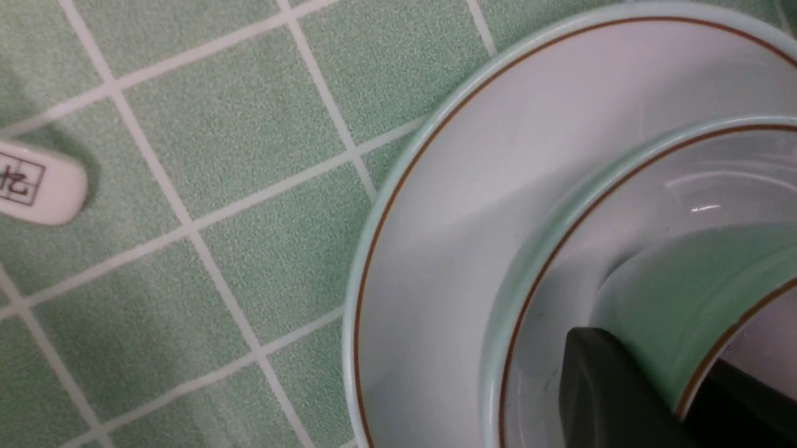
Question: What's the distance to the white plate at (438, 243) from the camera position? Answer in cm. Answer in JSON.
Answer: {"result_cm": 15.7}

